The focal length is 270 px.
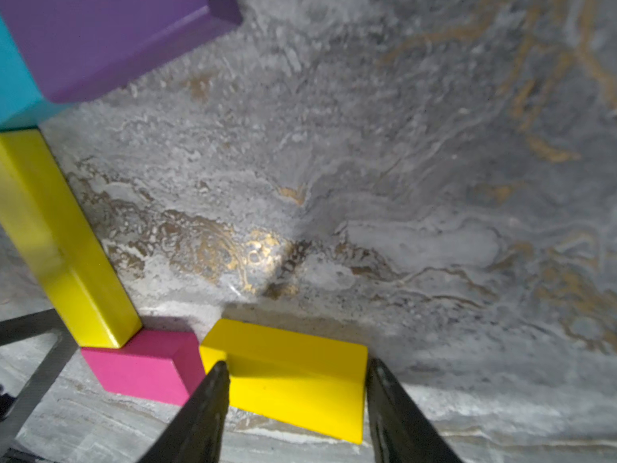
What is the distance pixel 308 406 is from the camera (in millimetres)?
97

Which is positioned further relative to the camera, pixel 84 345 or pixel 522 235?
pixel 84 345

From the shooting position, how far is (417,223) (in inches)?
2.99

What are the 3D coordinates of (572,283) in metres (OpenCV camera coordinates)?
(0.068, 0.012, 0.071)

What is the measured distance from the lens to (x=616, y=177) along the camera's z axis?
0.060 meters

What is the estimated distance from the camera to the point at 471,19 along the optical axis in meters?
0.056

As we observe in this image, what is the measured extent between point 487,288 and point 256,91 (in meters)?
0.083

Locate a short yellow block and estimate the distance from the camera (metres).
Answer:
(294,379), 0.095 metres

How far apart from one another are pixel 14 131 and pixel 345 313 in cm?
13.5

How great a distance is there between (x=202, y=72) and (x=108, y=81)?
0.092 feet

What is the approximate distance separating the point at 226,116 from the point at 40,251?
10.0cm

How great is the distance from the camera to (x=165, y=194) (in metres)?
0.096

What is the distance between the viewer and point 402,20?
0.059 m

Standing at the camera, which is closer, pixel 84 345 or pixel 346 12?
pixel 346 12

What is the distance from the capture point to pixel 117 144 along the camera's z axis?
93mm

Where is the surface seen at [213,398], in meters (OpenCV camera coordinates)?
(-0.028, 0.044, 0.077)

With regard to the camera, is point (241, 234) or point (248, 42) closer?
point (248, 42)

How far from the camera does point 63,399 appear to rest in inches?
8.03
